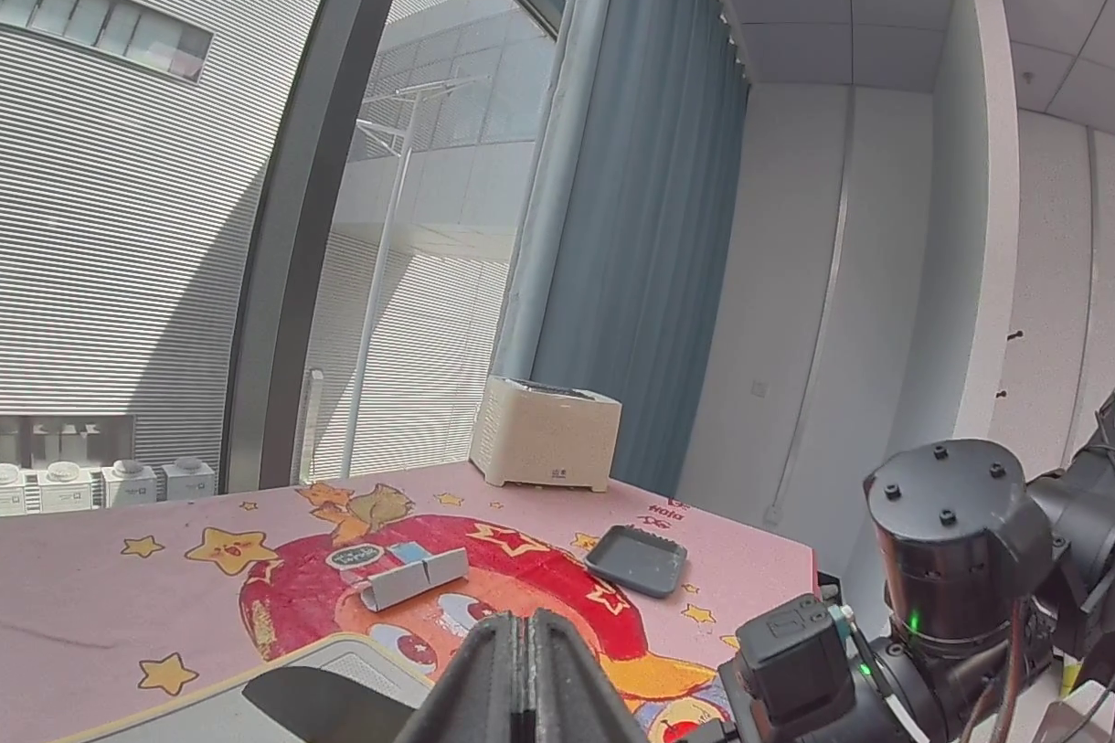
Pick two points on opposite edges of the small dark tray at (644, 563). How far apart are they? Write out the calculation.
Physical size ≈ 11.6 cm
Endpoints: (594, 545), (683, 577)
Apparent size = √((683 - 594)² + (577 - 545)²) = 95 px
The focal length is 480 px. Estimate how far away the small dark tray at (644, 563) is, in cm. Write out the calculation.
Distance = focal length × physical size / apparent size = 480 × 11.6 / 95 = 58.6 cm
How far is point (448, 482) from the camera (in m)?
0.707
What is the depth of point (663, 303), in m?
1.967
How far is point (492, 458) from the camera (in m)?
0.746
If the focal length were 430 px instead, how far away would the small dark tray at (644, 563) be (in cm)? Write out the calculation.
Distance = focal length × physical size / apparent size = 430 × 11.6 / 95 = 52.5 cm
